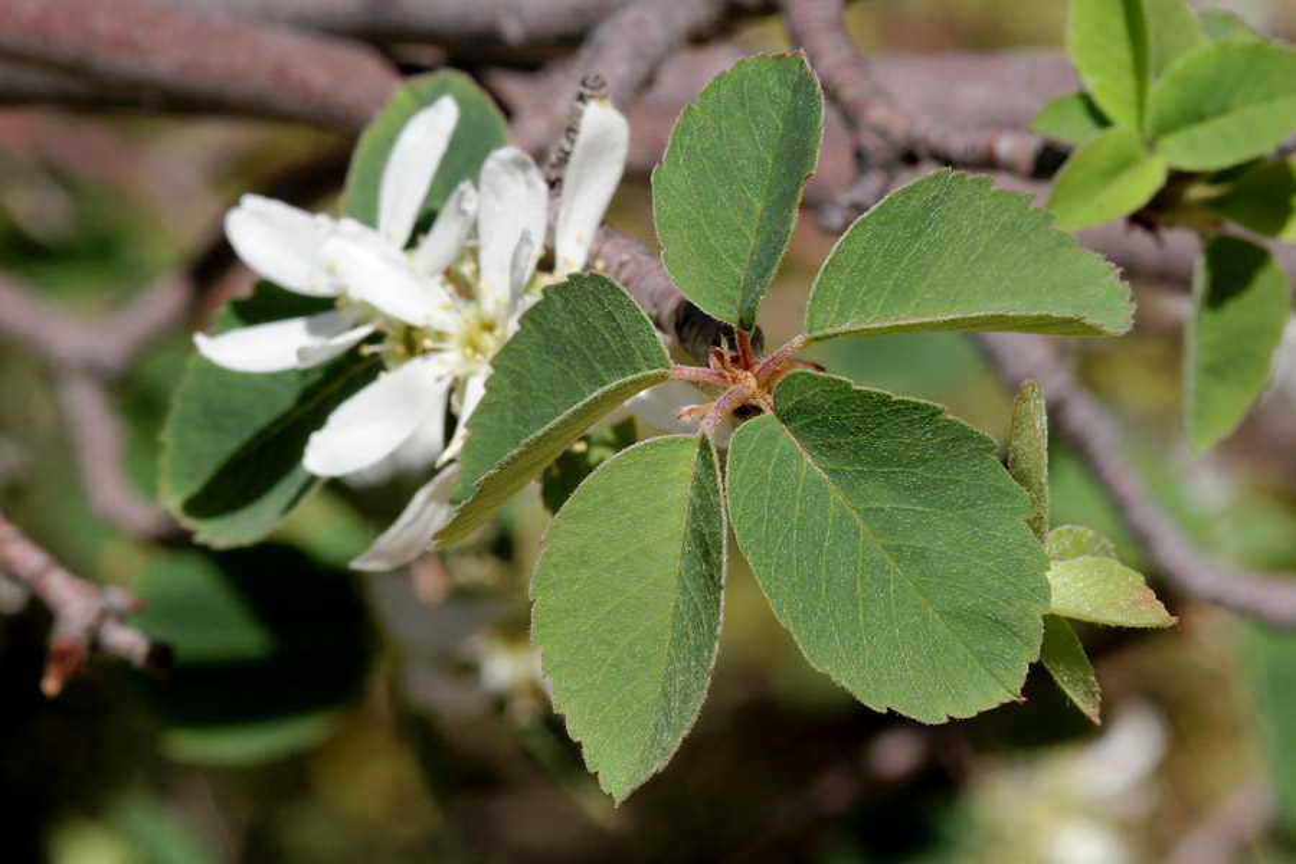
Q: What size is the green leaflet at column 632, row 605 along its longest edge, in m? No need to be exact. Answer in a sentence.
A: Taking its longest dimension, the green leaflet at column 632, row 605 measures about 0.02m.
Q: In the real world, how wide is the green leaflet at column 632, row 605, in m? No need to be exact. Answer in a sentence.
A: The true width of the green leaflet at column 632, row 605 is 0.01m.
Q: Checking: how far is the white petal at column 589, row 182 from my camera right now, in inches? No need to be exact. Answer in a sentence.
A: In this image, the depth of the white petal at column 589, row 182 is roughly 5in.
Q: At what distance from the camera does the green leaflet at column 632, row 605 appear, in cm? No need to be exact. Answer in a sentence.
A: The camera sees the green leaflet at column 632, row 605 at a depth of 10cm.
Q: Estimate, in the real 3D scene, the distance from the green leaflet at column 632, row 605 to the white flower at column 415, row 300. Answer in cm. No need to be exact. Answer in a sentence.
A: The distance separating the green leaflet at column 632, row 605 and the white flower at column 415, row 300 is roughly 3cm.
